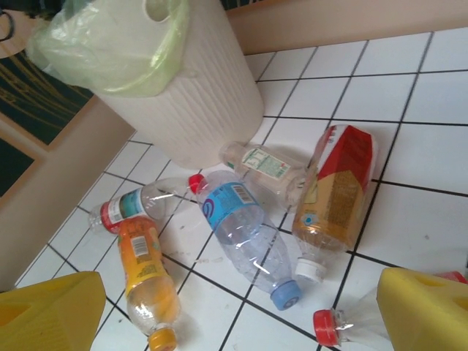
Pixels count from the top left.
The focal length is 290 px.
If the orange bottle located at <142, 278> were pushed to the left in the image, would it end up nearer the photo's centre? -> no
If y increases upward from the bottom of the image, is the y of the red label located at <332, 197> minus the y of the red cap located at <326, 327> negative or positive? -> positive
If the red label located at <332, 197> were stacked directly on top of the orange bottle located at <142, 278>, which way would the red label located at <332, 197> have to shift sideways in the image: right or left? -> left
